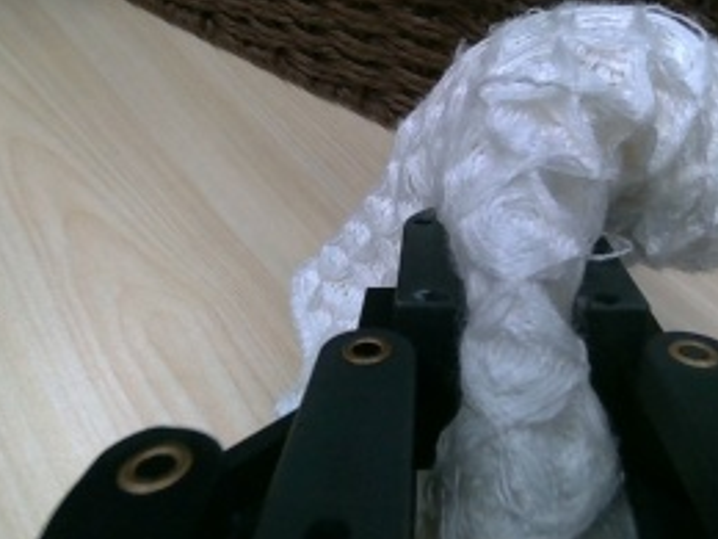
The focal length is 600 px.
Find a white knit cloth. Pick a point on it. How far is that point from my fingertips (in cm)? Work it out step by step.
Where the fingertips would meet: at (482, 256), depth: about 11.2 cm
White knit cloth: at (597, 125), depth: about 8.4 cm
Forward = object depth - fingertip depth = 8.4 - 11.2 = -2.8 cm
Right of the fingertips: about 1.4 cm
Down from the fingertips: about -2.0 cm
Distance = sqrt(forward^2 + right^2 + down^2) = sqrt((-2.8)^2 + 1.4^2 + (-2.0)^2) = 3.7 cm
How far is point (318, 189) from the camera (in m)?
0.207
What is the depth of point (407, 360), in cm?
6.9
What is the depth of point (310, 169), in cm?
21.2
